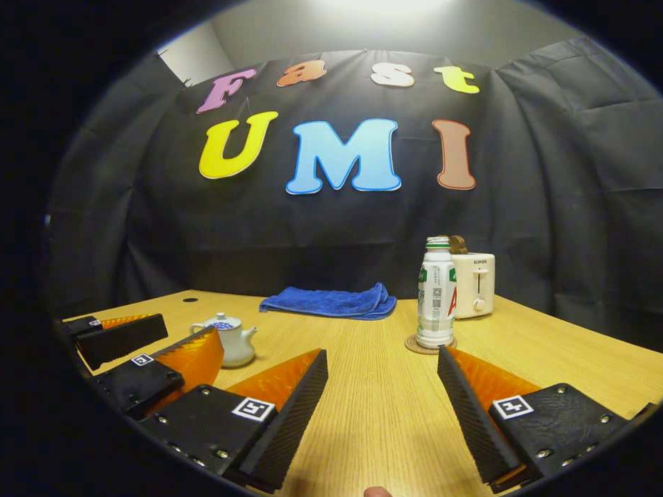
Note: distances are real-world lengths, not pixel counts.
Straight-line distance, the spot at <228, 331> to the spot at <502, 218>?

32.7 inches.

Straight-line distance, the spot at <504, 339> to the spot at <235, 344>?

17.0 inches.

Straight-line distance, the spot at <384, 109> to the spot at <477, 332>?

32.6 inches.

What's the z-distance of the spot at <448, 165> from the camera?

25.0 inches.

